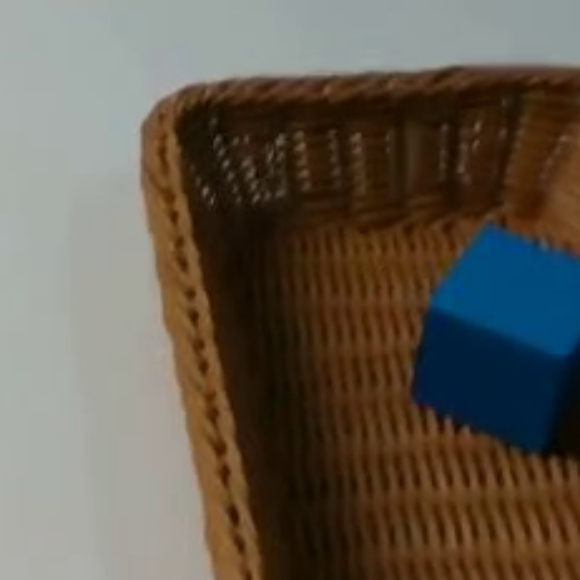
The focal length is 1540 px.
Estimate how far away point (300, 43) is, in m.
0.749
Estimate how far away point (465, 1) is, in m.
0.776
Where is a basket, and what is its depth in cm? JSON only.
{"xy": [207, 360], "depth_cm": 50.0}
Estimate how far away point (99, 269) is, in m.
0.628
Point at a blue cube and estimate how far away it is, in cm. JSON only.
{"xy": [510, 337], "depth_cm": 50.8}
